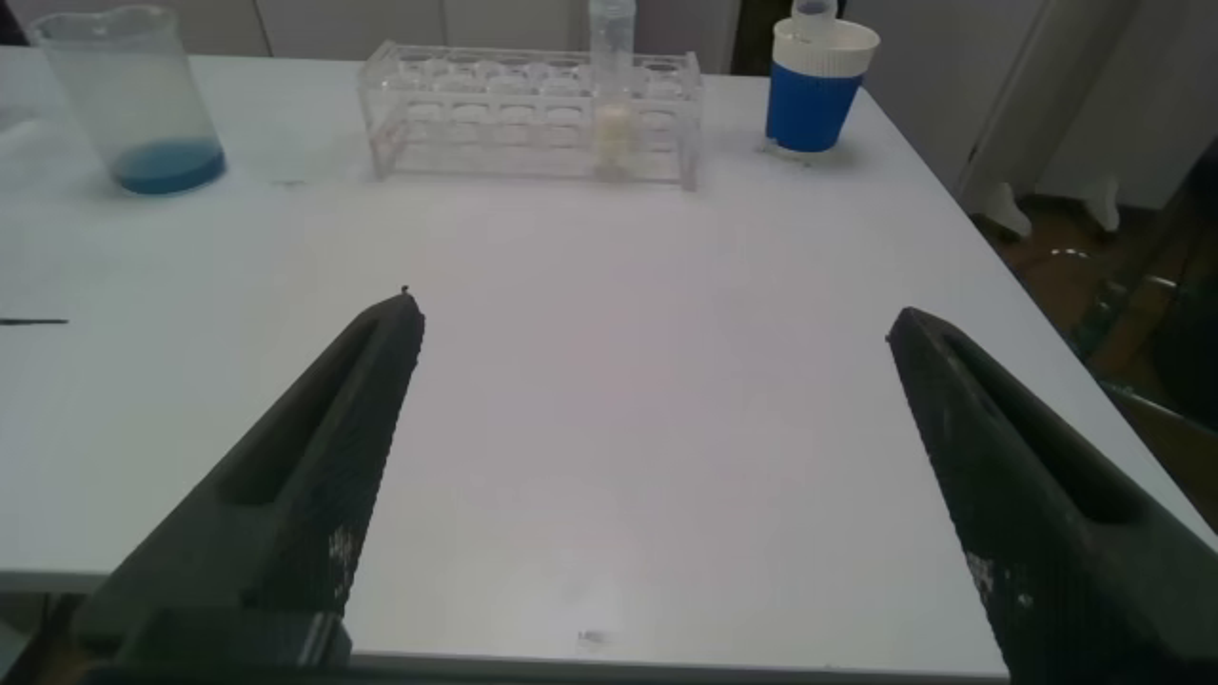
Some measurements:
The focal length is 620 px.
1. Which image half, right or left, should the arm drop a lid in so it shares a side with the blue-banded white paper cup? Answer in JSON.
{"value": "right"}
2. From the viewpoint of someone looking back toward the camera, is the blue-banded white paper cup on their right or left? Answer in JSON.
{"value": "left"}
